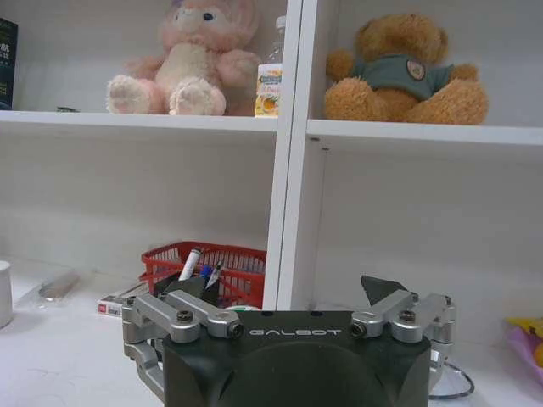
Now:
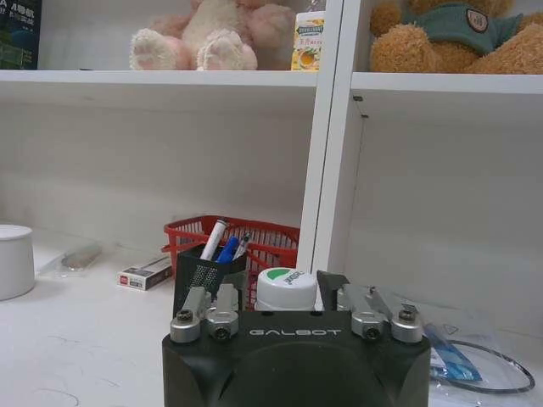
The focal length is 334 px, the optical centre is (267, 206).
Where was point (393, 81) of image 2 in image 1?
[342, 128]
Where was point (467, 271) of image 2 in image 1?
[422, 287]
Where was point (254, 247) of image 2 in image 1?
[226, 273]
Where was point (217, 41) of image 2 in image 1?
[187, 88]
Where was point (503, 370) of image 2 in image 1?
[448, 378]
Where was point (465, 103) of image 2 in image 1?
[406, 144]
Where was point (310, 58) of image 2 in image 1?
[272, 104]
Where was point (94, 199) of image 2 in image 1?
[71, 227]
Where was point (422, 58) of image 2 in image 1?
[366, 107]
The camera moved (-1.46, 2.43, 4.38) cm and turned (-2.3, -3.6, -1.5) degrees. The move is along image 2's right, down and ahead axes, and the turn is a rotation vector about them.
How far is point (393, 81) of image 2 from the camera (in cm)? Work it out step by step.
Same point in image 1: (342, 128)
Lens distortion: small
Without the rotation = (342, 128) rotated by (2.3, 3.6, 1.5) degrees = (368, 115)
Disparity in y = 115 - 81 = 34 px
Pixels from centre = 115 - 206 = -91 px
Depth = (focal length * move down - pixels from centre * move ahead) / disparity = (334 * 2.43 - (-91) * 4.38) / 34 = (811.62 - (-398.58)) / 34 = 1210.2 / 34 = 35.6 cm
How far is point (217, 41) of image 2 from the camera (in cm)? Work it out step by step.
Same point in image 1: (187, 88)
Lens distortion: small
Without the rotation = (187, 88) rotated by (2.3, 3.6, 1.5) degrees = (211, 73)
Disparity in y = 73 - 41 = 32 px
Pixels from centre = 73 - 206 = -133 px
Depth = (focal length * move down - pixels from centre * move ahead) / disparity = (334 * 2.43 - (-133) * 4.38) / 32 = (811.62 - (-582.54)) / 32 = 1394.16 / 32 = 43.6 cm
